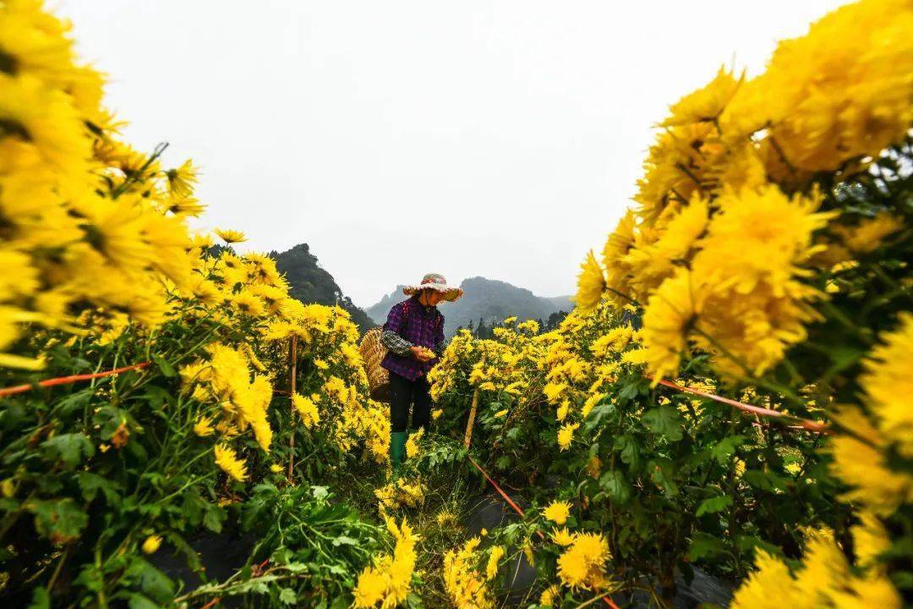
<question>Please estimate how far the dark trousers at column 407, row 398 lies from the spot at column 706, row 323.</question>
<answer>107 in.</answer>
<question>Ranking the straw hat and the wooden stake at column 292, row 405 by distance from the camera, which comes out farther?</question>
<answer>The straw hat.</answer>
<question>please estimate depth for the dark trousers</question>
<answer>134 in.</answer>
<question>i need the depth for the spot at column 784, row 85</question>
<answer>37 in.</answer>
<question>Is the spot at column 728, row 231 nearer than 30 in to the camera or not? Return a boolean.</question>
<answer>False</answer>
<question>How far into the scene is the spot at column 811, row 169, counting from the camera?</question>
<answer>37 in.</answer>
